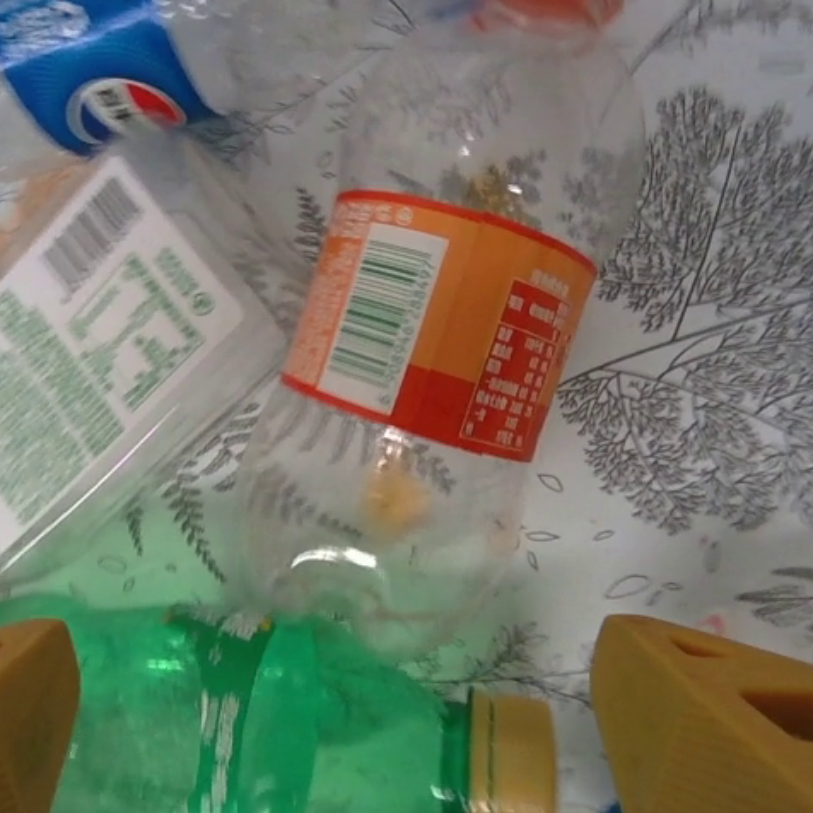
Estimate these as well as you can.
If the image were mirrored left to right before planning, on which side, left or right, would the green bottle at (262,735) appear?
right
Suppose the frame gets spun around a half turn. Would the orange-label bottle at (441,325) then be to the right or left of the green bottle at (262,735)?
left
